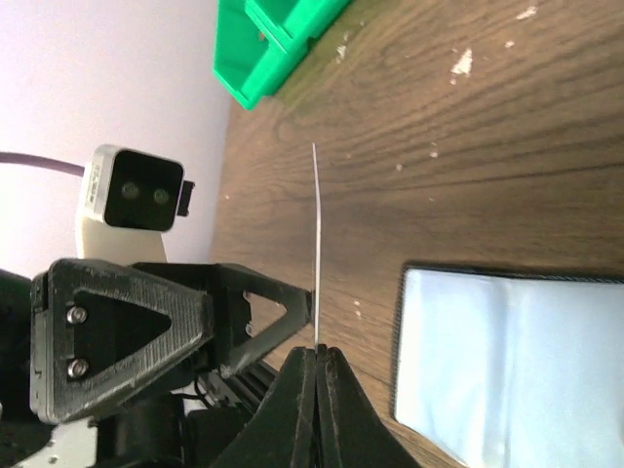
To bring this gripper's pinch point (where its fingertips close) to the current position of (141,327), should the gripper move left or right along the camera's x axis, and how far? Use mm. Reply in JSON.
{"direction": "left", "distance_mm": 85}

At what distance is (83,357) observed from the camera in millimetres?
157

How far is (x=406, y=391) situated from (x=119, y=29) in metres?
0.714

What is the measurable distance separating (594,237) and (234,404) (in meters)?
0.414

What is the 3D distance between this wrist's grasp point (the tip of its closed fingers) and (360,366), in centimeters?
20.8

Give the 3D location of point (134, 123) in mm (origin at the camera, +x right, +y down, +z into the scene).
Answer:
(-304, -191, 653)

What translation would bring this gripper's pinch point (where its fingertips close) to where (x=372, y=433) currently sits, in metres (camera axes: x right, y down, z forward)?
(0.008, -0.005, -0.039)

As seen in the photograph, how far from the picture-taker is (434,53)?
0.869 ft

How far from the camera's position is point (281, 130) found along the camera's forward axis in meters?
0.472

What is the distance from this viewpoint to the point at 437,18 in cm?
26.7

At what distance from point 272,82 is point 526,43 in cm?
31.1

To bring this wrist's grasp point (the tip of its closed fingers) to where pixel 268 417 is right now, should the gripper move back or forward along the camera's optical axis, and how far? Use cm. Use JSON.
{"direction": "back", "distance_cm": 3.5}

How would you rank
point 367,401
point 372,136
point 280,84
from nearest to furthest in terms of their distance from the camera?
point 367,401, point 372,136, point 280,84

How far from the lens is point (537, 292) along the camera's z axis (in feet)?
0.564

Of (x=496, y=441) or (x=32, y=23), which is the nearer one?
(x=496, y=441)

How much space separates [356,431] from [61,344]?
0.148 meters

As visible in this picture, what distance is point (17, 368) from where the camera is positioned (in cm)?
22.9

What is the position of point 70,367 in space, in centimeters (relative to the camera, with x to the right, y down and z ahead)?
(-9.7, 5.4, 15.2)

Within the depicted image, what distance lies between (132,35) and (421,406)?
0.721m

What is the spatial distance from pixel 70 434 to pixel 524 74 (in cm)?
45.4

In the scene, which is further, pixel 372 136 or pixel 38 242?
pixel 38 242

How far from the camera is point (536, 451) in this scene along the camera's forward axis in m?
0.164

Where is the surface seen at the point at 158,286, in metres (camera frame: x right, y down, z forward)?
(-0.058, 0.020, 0.145)

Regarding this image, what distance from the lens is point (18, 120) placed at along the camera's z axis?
1.872 feet

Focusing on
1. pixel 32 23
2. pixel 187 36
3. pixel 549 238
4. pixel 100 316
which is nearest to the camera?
pixel 100 316

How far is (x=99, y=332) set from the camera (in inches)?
6.35

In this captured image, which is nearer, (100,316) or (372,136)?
(100,316)
